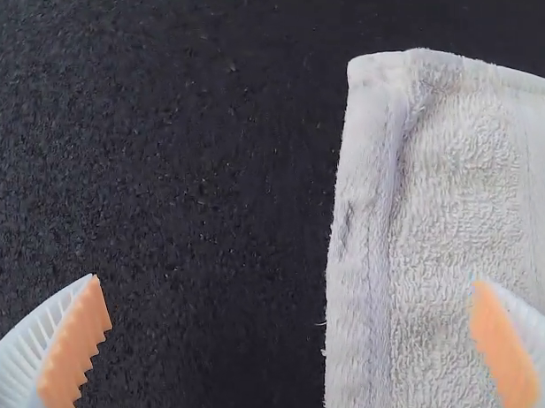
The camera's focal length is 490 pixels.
Q1. What depth would a depth sensor at the camera report for the spot at (370, 97), in inches?
A1. 5.8 inches

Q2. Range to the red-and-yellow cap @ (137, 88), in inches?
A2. Red-and-yellow cap not visible

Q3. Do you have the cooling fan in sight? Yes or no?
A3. No

Q4. In this picture, how far from the camera is the spot at (343, 160), in inches?
A4. 5.7 inches

Q5. Locate the towel with one point.
A5. (456, 192)

